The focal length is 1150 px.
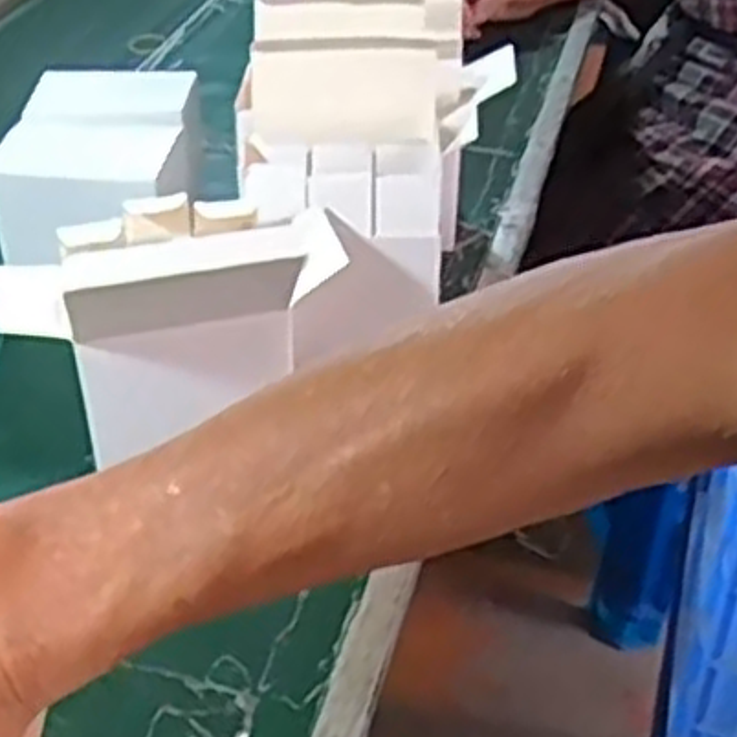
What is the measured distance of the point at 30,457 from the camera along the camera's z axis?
2.233 feet

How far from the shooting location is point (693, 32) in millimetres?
1194

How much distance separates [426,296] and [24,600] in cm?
40.6

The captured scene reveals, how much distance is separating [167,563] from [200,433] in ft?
0.125

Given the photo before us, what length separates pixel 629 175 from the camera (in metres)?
1.243

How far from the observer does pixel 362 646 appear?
0.576 m

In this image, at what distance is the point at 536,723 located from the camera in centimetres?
142.7

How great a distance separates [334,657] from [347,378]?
11.11 inches

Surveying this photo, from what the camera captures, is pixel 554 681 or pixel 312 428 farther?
pixel 554 681

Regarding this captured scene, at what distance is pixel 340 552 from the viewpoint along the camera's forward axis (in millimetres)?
324

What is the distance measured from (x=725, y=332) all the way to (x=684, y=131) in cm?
93.3

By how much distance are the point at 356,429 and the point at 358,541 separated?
3.2 centimetres

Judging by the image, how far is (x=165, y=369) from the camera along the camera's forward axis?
61.7 centimetres

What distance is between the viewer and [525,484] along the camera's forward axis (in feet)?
1.063

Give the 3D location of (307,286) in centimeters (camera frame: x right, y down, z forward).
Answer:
(-3.4, -4.4, 62.8)

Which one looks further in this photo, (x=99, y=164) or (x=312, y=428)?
(x=99, y=164)

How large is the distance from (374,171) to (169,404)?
0.186 meters

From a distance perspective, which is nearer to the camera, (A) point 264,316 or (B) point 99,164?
(A) point 264,316

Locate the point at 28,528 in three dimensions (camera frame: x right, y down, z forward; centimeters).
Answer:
(-9.8, 4.6, 32.7)

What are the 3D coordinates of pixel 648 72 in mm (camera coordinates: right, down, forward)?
(286, -305, 1215)

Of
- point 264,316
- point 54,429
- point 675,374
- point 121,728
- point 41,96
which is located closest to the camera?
point 675,374

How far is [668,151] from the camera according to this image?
3.896 feet

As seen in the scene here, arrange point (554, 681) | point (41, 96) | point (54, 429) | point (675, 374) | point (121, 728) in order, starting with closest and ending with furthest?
point (675, 374) < point (121, 728) < point (54, 429) < point (41, 96) < point (554, 681)
